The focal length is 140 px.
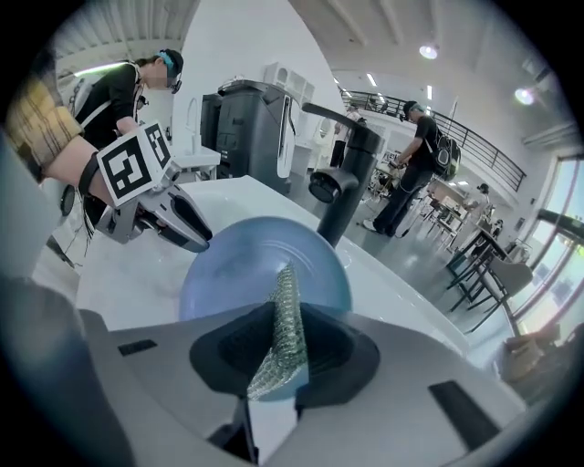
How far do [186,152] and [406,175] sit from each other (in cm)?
178.2

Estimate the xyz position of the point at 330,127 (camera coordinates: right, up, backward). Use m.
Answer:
(1.082, 2.782, -2.873)

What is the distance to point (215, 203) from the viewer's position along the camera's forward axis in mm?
302

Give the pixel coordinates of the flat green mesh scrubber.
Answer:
(285, 315)

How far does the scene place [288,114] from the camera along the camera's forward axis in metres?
0.944

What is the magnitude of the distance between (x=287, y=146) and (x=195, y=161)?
93.0 centimetres

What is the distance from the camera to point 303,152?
232.0cm

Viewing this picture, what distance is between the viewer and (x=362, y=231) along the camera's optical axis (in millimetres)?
1392

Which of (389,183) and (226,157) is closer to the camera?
(226,157)

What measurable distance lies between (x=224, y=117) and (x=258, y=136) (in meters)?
0.370

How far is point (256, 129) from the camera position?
0.864m

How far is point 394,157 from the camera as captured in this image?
105.8cm

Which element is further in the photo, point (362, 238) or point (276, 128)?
point (362, 238)

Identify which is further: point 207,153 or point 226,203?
point 207,153

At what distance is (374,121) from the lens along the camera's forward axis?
3.592 metres

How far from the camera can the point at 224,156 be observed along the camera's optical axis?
1017mm

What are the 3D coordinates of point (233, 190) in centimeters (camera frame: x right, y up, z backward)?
(-14.2, 11.9, -33.1)

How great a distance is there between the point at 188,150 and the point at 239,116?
1.537 feet
